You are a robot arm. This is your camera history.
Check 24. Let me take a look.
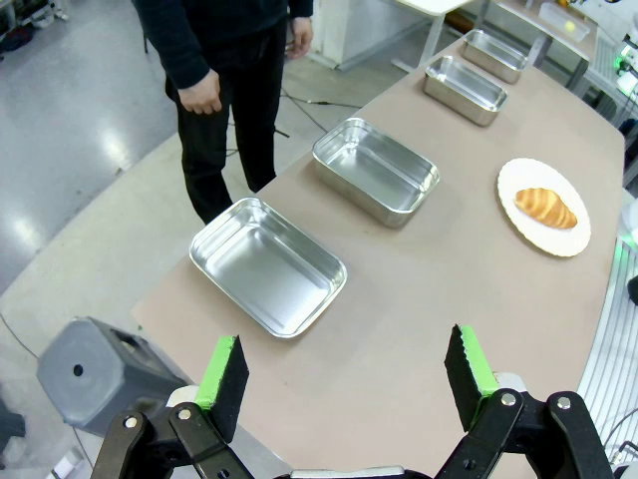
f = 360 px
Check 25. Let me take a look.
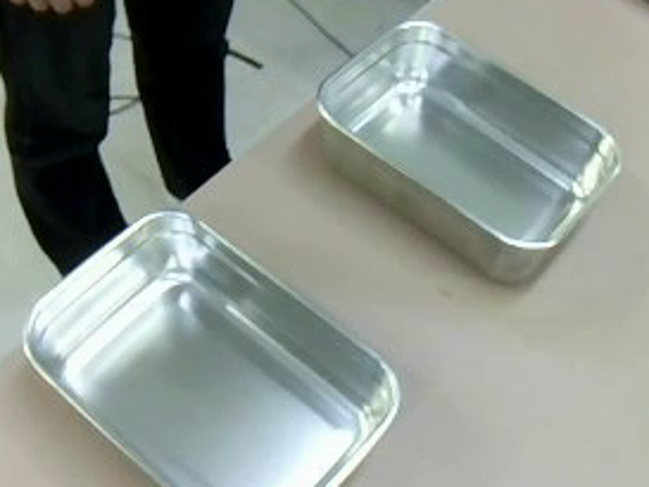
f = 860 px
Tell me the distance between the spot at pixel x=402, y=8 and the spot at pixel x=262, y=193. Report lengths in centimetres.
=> Roughly 156.3 cm.
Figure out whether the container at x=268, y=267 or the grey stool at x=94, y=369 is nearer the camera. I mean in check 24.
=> The container.
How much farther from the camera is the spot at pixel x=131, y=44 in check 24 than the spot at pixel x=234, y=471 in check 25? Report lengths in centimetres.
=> 182.0 cm.
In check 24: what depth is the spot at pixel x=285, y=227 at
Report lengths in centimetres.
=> Roughly 48.7 cm.
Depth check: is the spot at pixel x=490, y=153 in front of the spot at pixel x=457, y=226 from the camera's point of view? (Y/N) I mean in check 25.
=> N.
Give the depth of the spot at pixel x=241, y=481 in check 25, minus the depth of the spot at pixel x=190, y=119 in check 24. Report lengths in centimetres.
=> -46.0 cm.
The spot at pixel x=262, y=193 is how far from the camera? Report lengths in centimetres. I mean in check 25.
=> Roughly 57.8 cm.
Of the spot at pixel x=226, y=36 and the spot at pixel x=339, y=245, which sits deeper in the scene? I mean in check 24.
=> The spot at pixel x=226, y=36.
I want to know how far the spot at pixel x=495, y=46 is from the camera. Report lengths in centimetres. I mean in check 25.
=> Roughly 68.3 cm.
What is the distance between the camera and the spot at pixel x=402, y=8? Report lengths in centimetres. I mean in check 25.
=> Roughly 202.9 cm.
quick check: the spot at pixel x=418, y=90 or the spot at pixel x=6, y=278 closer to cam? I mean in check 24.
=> The spot at pixel x=418, y=90.
